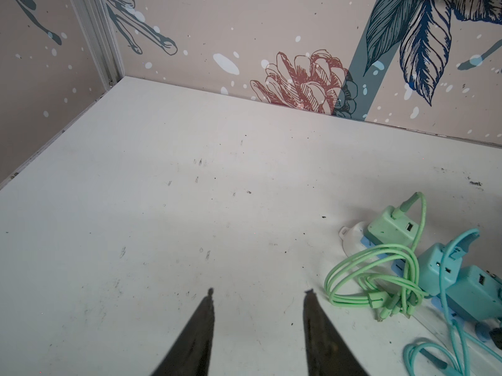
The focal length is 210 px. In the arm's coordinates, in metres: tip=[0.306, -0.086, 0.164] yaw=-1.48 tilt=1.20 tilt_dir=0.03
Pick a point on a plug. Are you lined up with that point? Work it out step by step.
Plug: pixel (472, 296)
Going straight down, the gripper lands at: (231, 349)
Gap right in the picture ≈ 0.231 m
Gap up in the picture ≈ 0.034 m
Picture right, in the arm's axes = (cos(yaw), sin(yaw)) = (cos(-1.48), sin(-1.48)) = (0.091, -0.996)
Picture up, in the arm's axes = (-sin(yaw), cos(yaw)) = (0.996, 0.091)
Move = gap right × picture right + gap up × picture up = 0.231 × (0.091, -0.996) + 0.034 × (0.996, 0.091) = (0.055, -0.227) m
Target = tip + move = (0.306, -0.086) + (0.055, -0.227) = (0.361, -0.313) m
Length of the move = √(0.055² + (-0.227)²) = 0.234 m
Lined up (within 0.02 m)? 0.234 ≥ 0.02, so no
